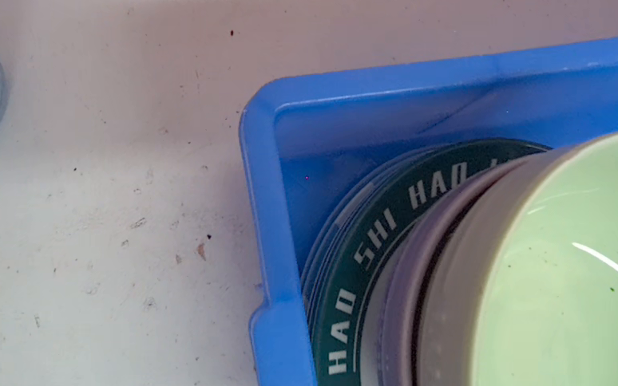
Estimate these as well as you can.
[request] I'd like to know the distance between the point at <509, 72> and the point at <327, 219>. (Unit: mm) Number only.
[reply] 118
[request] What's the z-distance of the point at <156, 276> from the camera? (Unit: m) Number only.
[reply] 0.275
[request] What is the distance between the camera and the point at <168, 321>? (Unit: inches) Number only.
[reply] 10.8
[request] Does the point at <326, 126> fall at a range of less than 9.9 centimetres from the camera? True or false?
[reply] false
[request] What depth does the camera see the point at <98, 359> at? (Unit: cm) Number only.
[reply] 26.4
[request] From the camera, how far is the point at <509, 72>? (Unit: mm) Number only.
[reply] 221
